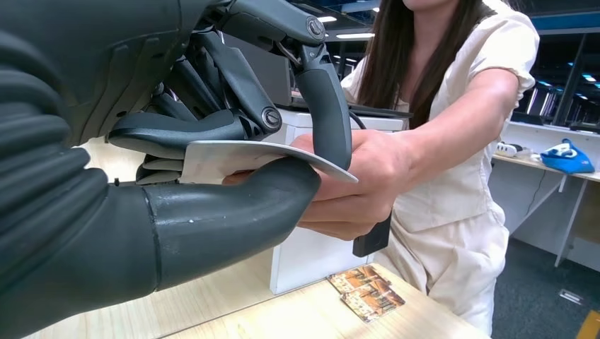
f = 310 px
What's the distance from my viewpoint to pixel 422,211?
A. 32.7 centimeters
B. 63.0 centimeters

B

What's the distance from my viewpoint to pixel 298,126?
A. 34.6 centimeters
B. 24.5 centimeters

A

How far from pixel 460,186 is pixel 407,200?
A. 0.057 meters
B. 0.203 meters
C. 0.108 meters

C

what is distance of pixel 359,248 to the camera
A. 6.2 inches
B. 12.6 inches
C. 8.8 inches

B

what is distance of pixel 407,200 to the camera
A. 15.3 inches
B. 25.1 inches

B

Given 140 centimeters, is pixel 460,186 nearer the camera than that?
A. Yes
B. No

A

